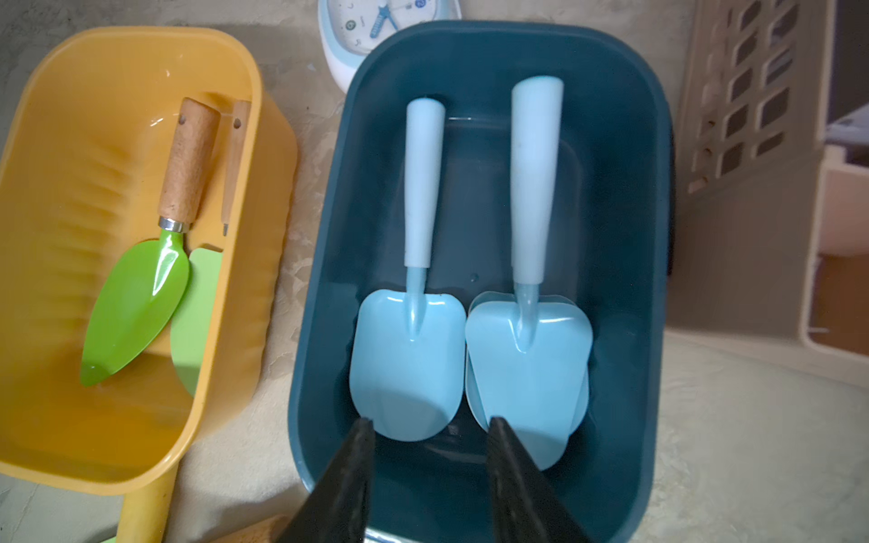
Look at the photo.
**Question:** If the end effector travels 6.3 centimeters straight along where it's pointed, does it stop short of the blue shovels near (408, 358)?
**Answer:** Yep

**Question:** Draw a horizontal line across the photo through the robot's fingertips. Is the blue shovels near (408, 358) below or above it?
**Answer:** Above

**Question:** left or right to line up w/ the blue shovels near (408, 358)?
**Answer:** Left

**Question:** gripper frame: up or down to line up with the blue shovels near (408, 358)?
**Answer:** Down

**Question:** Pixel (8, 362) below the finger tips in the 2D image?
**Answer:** Nope

